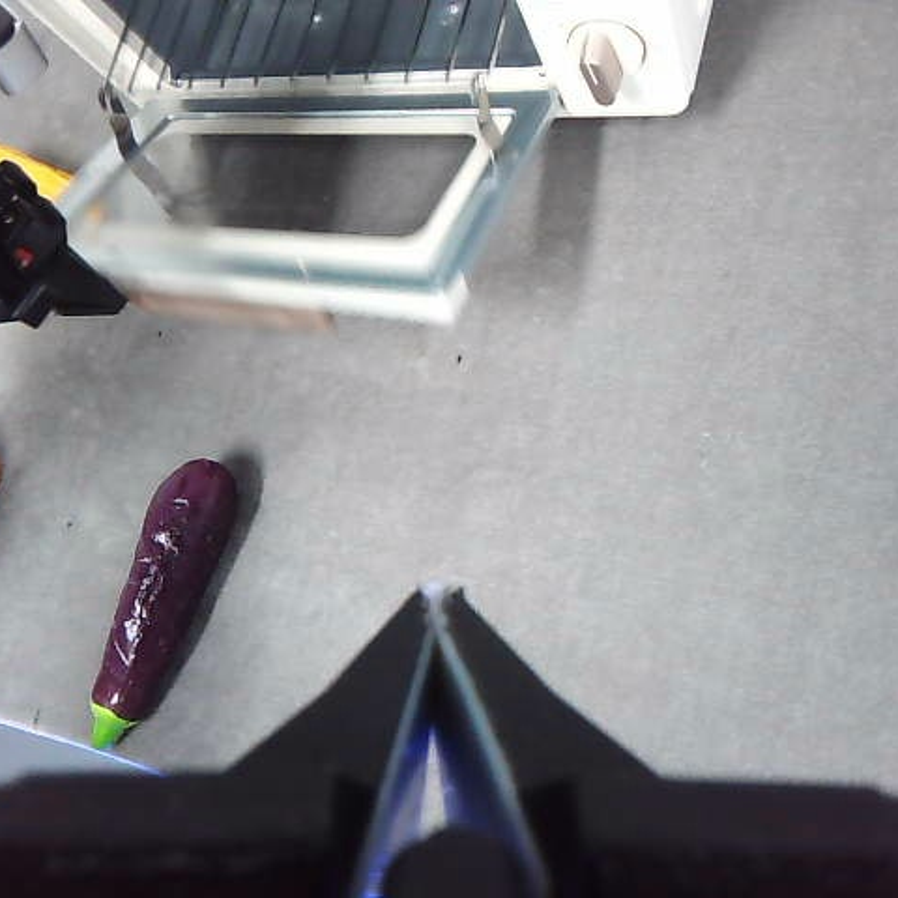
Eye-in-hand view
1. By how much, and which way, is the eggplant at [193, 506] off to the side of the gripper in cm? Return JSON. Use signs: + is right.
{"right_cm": -13.8}
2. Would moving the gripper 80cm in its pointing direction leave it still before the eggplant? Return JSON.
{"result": false}
